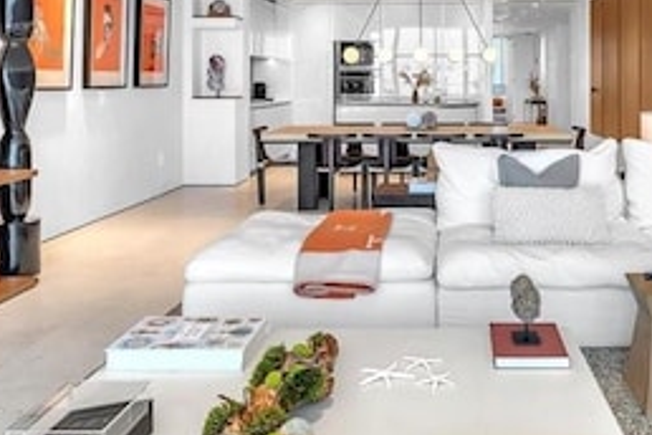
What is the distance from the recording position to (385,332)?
2372 millimetres

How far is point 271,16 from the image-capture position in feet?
32.2

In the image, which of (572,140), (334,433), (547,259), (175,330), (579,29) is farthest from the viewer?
(579,29)

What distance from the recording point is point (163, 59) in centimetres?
776

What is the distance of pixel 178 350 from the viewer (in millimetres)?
2128

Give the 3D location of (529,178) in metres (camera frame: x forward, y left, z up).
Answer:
(3.56, -1.06, 0.20)

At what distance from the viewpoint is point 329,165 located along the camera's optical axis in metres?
6.74

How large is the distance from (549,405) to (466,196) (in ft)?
6.82

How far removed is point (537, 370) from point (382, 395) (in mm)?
438

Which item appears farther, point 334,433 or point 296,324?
point 296,324

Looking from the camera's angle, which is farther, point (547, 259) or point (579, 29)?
point (579, 29)

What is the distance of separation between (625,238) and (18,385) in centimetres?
274

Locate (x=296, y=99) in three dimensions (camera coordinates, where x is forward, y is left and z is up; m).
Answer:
(11.04, 0.40, 1.86)

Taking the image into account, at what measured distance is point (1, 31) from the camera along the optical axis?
4.55 m

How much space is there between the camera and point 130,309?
419cm

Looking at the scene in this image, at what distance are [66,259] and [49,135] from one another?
3.59 feet

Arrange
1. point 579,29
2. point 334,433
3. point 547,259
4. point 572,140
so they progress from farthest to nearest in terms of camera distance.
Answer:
point 579,29 → point 572,140 → point 547,259 → point 334,433

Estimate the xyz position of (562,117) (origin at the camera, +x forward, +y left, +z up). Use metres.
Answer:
(12.54, -4.44, 1.85)

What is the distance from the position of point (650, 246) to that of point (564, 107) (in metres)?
9.68

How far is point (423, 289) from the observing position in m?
3.21

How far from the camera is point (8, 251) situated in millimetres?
4825

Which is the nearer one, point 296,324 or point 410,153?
point 296,324

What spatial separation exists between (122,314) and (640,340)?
8.76 ft
